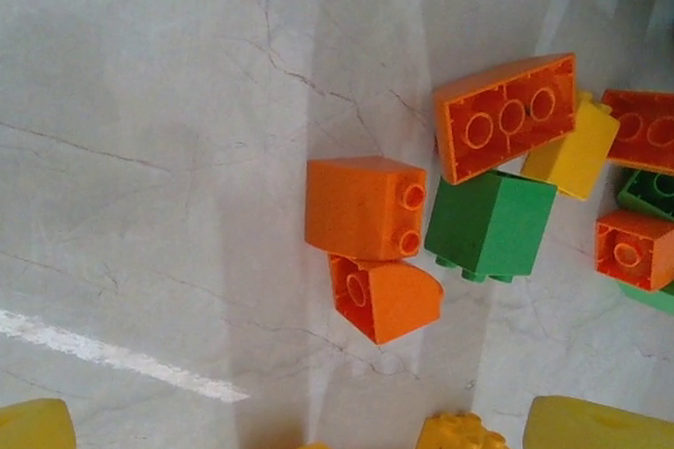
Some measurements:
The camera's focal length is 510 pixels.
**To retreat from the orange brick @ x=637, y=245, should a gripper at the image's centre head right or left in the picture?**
left

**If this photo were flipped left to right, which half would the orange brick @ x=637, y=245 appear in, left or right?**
left

